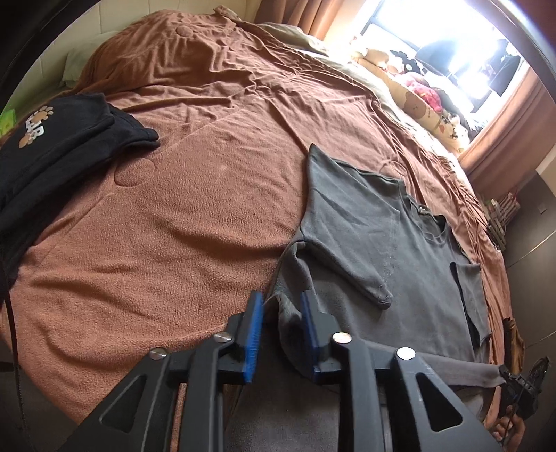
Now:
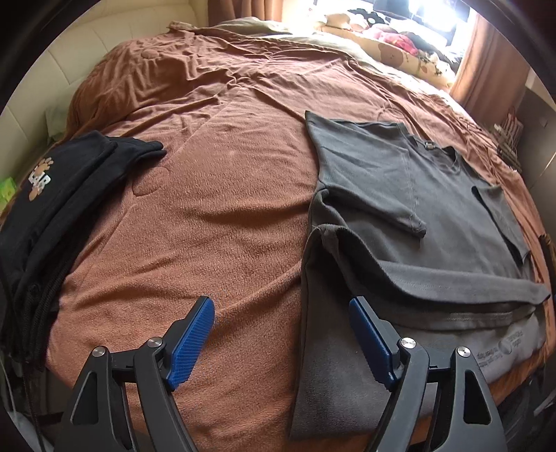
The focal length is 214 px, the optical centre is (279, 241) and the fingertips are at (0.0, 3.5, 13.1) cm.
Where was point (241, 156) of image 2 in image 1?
[231, 175]
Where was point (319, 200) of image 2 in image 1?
[293, 252]
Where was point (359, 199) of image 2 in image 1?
[333, 259]
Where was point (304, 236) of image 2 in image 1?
[267, 283]
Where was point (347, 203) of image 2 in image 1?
[321, 259]
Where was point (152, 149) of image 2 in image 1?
[146, 138]
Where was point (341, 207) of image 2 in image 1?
[314, 262]
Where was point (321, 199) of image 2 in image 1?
[296, 251]
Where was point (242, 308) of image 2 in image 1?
[187, 343]
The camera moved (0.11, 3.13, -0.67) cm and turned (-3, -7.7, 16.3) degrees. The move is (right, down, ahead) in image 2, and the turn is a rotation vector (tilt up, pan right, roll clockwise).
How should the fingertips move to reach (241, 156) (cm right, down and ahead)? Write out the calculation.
Same point in image 1: (231, 175)
Lens distortion: too large to triangulate
Depth by eye: about 26.3 cm
Right of the camera: about -4.9 cm
Down from the camera: about -11.2 cm
From the fingertips = (right, down, depth) - fingertips = (-4.9, -11.2, 26.3) - (0.0, 3.5, 13.1) = (-4.9, -14.7, 13.2) cm
Between the fingers? no
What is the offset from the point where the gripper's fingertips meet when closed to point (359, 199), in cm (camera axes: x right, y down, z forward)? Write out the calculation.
Same point in image 1: (333, 259)
Lens distortion: too large to triangulate
Depth by eye: about 20.9 cm
Right of the camera: about 8.3 cm
Down from the camera: about -4.3 cm
From the fingertips = (right, down, depth) - fingertips = (8.3, -4.3, 20.9) - (0.0, 3.5, 13.1) = (8.3, -7.8, 7.8) cm
Between the fingers? no
